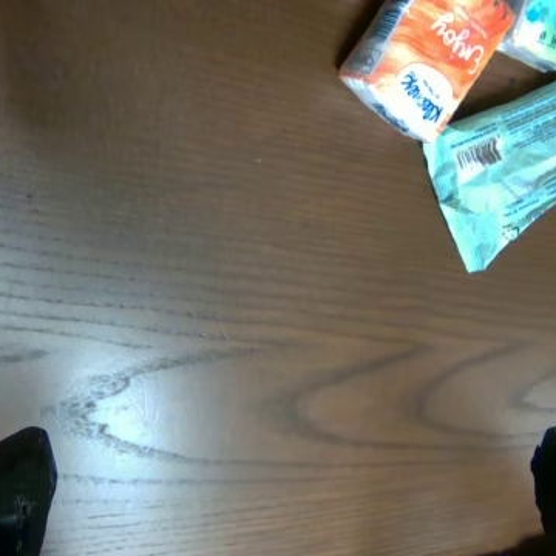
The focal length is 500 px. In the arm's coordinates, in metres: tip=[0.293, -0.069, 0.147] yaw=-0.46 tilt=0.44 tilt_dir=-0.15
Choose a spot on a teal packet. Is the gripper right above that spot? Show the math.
Teal packet: at (524, 156)
Where the gripper would land: (149, 251)
Gap right in the picture ≈ 0.189 m
Gap up in the picture ≈ 0.040 m
Picture right, in the arm's axes = (cos(yaw), sin(yaw)) = (cos(-0.46), sin(-0.46)) = (0.896, -0.444)
Picture up, in the arm's axes = (-sin(yaw), cos(yaw)) = (0.444, 0.896)
Move = gap right × picture right + gap up × picture up = 0.189 × (0.896, -0.444) + 0.040 × (0.444, 0.896) = (0.187, -0.048) m
Goal = tip + move = (0.293, -0.069) + (0.187, -0.048) = (0.480, -0.117) m
Length of the move = √(0.187² + (-0.048)²) = 0.193 m
Lined up (within 0.02 m)? 0.193 ≥ 0.02, so no
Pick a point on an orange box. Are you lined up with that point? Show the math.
Orange box: at (411, 70)
Where the gripper would land: (149, 251)
Gap right in the picture ≈ 0.113 m
Gap up in the picture ≈ 0.079 m
Picture right, in the arm's axes = (cos(yaw), sin(yaw)) = (cos(-0.46), sin(-0.46)) = (0.896, -0.444)
Picture up, in the arm's axes = (-sin(yaw), cos(yaw)) = (0.444, 0.896)
Move = gap right × picture right + gap up × picture up = 0.113 × (0.896, -0.444) + 0.079 × (0.444, 0.896) = (0.136, 0.021) m
Goal = tip + move = (0.293, -0.069) + (0.136, 0.021) = (0.429, -0.048) m
Length of the move = √(0.136² + 0.021²) = 0.138 m
Lined up (within 0.02 m)? 0.138 ≥ 0.02, so no
